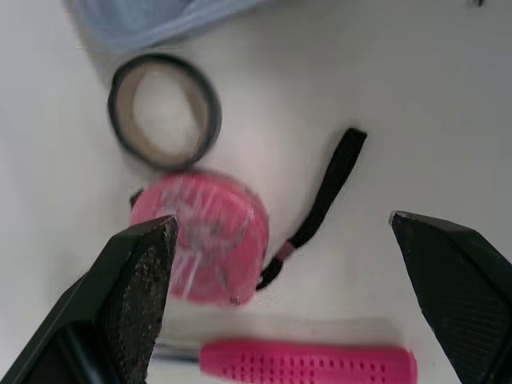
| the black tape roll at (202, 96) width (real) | 4.2 cm |
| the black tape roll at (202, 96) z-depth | 11.1 cm |
